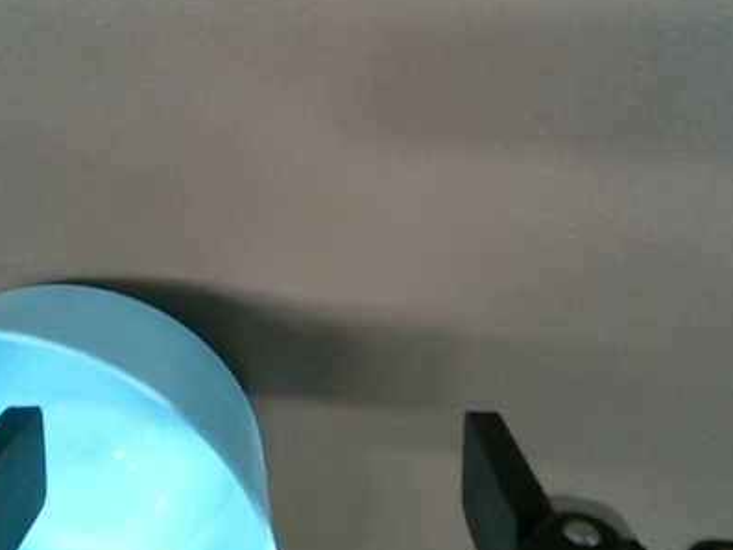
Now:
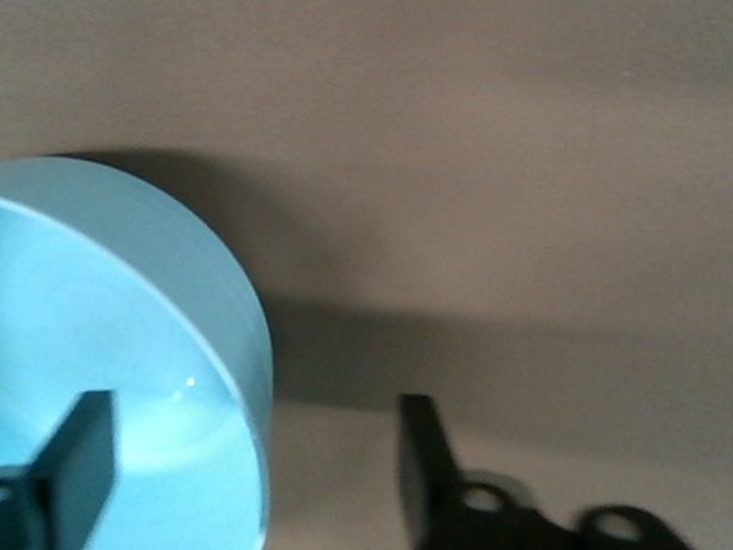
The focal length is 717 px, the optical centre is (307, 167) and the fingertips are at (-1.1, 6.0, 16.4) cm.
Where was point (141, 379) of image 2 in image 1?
[137, 482]
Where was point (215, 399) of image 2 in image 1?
[209, 490]
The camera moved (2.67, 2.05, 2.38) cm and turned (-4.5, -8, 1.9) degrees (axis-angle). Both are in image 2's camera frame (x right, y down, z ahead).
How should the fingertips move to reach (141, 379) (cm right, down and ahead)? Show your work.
Same point in image 1: (137, 482)
Lens distortion: small
Without the rotation = (137, 482) rotated by (4.5, 8, -1.9) degrees = (253, 415)
Parallax in x = 253 - 141 = 112 px
Pixels from centre = 253 - 307 = -54 px
Depth = (focal length * move right - pixels from centre * move ahead) / parallax = (717 * 2.67 - (-54) * 2.38) / 112 = (1914.39 - (-128.52)) / 112 = 2042.91 / 112 = 18.2 cm
Right of the camera = (x - centre x) * depth / focal length = (141 - 307) * 18.2 / 717 = -4.2 cm
Down from the camera = (y - centre y) * depth / focal length = (379 - 167) * 18.2 / 717 = 5.4 cm
From the fingertips = (right, down, depth) - fingertips = (-4.2, 5.4, 18.2) - (-1.1, 6.0, 16.4) = (-3.1, -0.6, 1.8) cm
Between the fingers? no
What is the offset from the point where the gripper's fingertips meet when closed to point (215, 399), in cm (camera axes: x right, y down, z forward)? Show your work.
Same point in image 1: (209, 490)
Lens distortion: small
Without the rotation = (209, 490) rotated by (4.5, 8, -1.9) degrees = (321, 423)
Parallax in x = 321 - 215 = 106 px
Pixels from centre = 321 - 307 = 14 px
Depth = (focal length * move right - pixels from centre * move ahead) / parallax = (717 * 2.67 - 14 * 2.38) / 106 = (1914.39 - 33.32) / 106 = 1881.07 / 106 = 17.7 cm
Right of the camera = (x - centre x) * depth / focal length = (215 - 307) * 17.7 / 717 = -2.3 cm
Down from the camera = (y - centre y) * depth / focal length = (399 - 167) * 17.7 / 717 = 5.7 cm
From the fingertips = (right, down, depth) - fingertips = (-2.3, 5.7, 17.7) - (-1.1, 6.0, 16.4) = (-1.2, -0.3, 1.3) cm
Between the fingers? maybe
